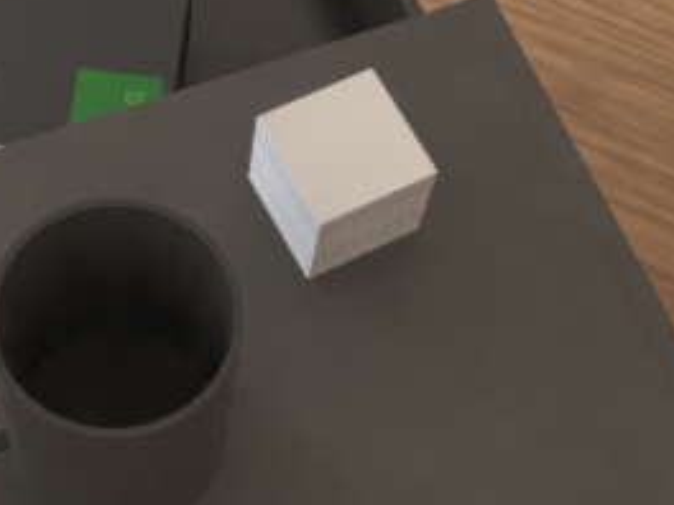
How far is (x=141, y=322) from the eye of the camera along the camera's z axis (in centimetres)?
64.3

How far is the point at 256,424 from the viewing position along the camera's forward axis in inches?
25.39

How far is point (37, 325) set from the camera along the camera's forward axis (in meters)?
0.607

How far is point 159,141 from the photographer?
0.692 meters

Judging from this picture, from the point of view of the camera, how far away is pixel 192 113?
0.699 m
